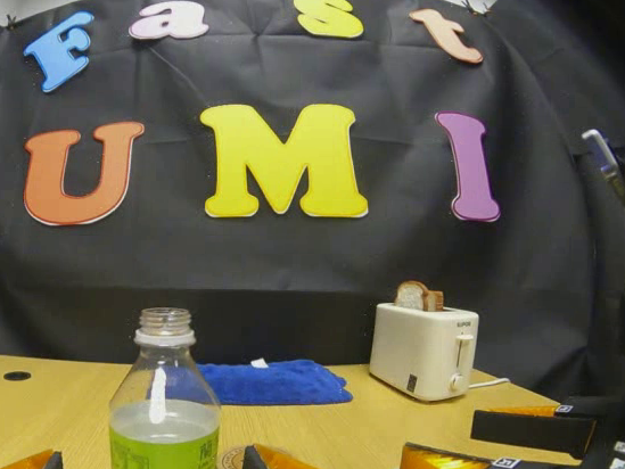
(1) Looking at this photo, what's the depth of the spot at x=361, y=290 in cm?
Solution: 73.3 cm
(2) What distance is the spot at x=169, y=367 from the camera at in cm?
Solution: 13.2 cm
(3) Estimate the camera's range to the spot at x=276, y=149. Report lengths in cm.
Solution: 75.6 cm
(4) The spot at x=278, y=188 — depth in cm?
Solution: 73.6 cm
